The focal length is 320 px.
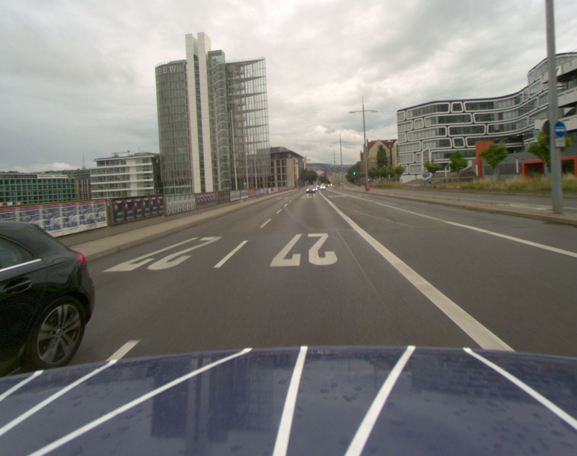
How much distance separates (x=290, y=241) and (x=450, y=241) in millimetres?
4792

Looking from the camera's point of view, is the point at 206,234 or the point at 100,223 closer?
the point at 100,223

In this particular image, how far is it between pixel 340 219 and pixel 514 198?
2191 cm

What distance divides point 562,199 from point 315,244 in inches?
959

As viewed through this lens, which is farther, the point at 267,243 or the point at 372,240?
the point at 372,240

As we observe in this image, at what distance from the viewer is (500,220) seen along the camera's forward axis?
43.4 feet

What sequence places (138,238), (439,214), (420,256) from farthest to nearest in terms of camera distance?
(439,214), (138,238), (420,256)

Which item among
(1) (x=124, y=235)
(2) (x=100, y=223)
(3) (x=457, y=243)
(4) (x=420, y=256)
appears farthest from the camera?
(1) (x=124, y=235)

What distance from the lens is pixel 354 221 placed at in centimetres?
1548

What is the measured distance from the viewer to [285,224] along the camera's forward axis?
1361cm

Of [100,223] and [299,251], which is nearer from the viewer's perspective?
[299,251]

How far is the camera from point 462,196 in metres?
35.6

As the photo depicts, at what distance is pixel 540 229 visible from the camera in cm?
1065

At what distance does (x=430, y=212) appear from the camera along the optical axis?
17528 mm

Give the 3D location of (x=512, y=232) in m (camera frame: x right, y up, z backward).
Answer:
(7.46, -0.12, -10.29)

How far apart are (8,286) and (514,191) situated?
122 ft

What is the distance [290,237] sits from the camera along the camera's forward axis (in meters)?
10.4

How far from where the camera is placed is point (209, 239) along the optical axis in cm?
1067

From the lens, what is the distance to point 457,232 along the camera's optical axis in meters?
11.2

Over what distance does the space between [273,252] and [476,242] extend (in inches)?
234

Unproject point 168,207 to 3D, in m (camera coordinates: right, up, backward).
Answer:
(-5.50, 0.99, -14.92)

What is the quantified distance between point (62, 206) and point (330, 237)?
26.1 ft

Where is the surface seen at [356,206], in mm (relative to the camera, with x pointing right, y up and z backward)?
(5358, 1698, -24670)
